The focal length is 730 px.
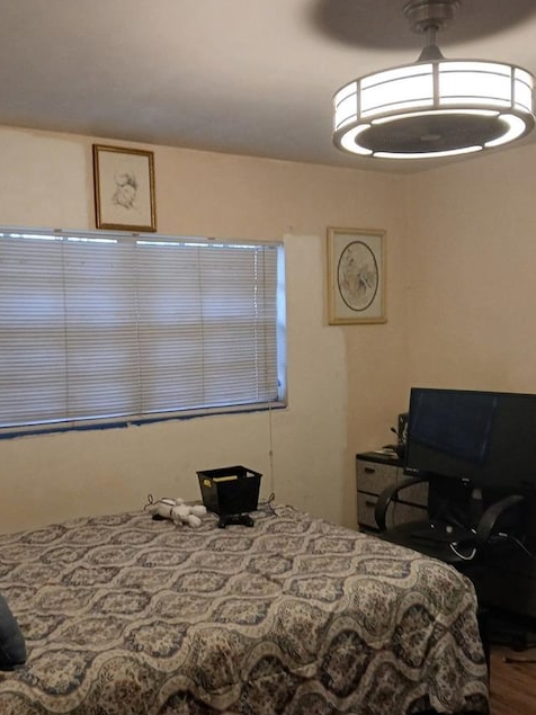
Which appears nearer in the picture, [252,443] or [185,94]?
[185,94]

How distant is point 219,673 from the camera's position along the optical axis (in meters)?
2.09

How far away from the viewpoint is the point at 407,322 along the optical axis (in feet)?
15.8

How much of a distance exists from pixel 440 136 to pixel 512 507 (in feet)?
5.72

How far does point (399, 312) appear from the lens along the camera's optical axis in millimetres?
4774

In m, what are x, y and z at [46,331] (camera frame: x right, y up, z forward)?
(-1.07, 0.12, 3.51)

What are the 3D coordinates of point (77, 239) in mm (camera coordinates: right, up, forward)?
(-939, 580, 3585)

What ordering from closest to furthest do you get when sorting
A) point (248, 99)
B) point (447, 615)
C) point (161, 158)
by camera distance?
point (447, 615), point (248, 99), point (161, 158)

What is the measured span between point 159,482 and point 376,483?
4.44 feet

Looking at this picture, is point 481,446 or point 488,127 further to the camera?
point 481,446

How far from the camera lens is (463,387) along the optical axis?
14.7ft

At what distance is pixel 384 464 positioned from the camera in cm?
431

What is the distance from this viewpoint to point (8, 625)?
1.91m

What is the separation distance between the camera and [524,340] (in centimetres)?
411

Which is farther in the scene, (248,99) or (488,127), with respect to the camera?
(248,99)

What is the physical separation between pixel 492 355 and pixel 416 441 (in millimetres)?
820

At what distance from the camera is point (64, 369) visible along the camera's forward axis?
3568mm

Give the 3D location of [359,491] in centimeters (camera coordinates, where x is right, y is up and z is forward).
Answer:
(57, -83, 451)

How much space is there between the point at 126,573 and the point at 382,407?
8.03 feet

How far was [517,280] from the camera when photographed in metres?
4.13

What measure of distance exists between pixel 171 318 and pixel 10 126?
121 centimetres

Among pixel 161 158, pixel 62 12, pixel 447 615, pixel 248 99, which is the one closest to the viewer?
pixel 62 12

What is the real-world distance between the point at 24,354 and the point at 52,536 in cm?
89
